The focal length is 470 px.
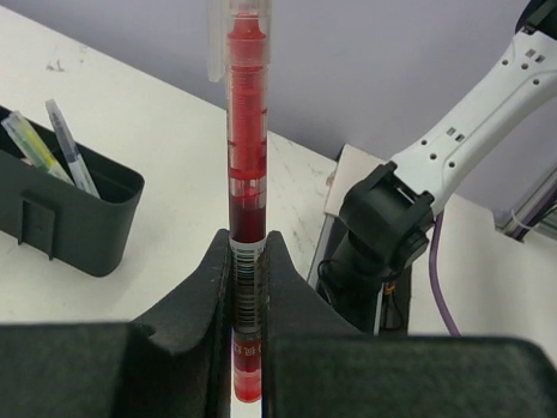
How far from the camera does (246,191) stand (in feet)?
0.378

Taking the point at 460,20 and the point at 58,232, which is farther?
the point at 460,20

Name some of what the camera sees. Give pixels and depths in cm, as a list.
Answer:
- red pen (246,111): 10.6 cm
- black organiser tray (17,197): 40.4 cm

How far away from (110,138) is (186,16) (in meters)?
0.254

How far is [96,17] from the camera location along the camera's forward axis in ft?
2.483

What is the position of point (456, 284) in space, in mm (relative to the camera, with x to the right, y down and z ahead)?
(231, 97, 609)

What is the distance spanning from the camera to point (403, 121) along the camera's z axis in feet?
2.384

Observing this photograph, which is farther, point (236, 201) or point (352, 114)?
point (352, 114)

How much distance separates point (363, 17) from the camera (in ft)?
2.151

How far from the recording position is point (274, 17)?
2.253 feet

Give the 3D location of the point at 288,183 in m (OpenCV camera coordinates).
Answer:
(0.013, -0.036, 0.656)

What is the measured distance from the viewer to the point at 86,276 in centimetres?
43.8

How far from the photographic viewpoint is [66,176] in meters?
0.406

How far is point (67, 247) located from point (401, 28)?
0.521 m

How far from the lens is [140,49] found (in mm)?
767

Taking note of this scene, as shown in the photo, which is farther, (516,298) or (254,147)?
(516,298)

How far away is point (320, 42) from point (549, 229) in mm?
507

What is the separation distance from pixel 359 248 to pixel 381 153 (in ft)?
1.087
